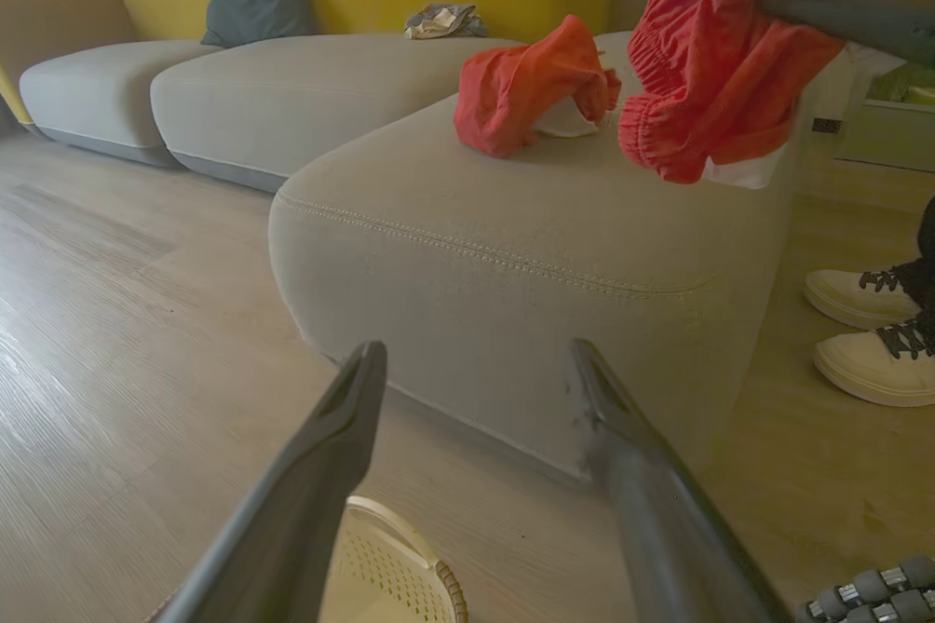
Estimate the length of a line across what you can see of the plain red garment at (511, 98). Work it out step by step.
True size ≈ 15.8 cm
Opposite edges: (455, 122), (599, 62)
Size in pixels = sqrt((599 - 455)^2 + (122 - 62)^2) = 156 px
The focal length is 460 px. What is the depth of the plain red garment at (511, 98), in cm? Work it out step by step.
Depth = focal length * true size / size in pixels = 460 * 15.8 / 156 = 46.6 cm
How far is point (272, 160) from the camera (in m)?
1.167
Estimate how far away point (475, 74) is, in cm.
46.1
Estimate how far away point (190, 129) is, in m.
1.296
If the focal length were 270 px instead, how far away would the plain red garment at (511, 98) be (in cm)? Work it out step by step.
Depth = focal length * true size / size in pixels = 270 * 15.8 / 156 = 27.3 cm
